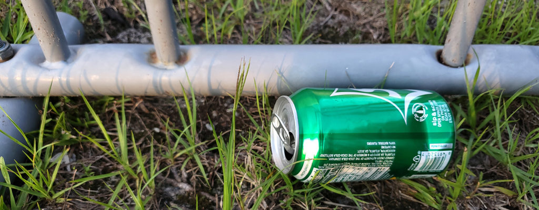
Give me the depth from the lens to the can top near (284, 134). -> Around 0.37 m.
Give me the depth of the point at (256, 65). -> Around 0.40 m.
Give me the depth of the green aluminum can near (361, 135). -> Around 0.34 m.
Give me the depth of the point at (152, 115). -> Around 0.42 m.
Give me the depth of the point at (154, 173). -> Around 0.38 m.
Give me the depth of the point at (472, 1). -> Around 0.36 m.
